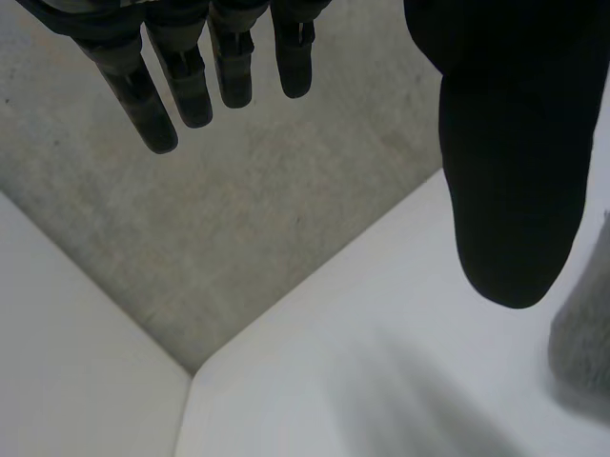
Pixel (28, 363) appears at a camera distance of 42.8 cm.
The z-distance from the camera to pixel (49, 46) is 59.7 cm.
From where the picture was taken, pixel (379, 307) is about 48.2 cm away.
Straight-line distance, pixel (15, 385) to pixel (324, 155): 55.4 cm.
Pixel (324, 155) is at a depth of 70.2 cm.
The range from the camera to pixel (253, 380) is 55.1 cm.
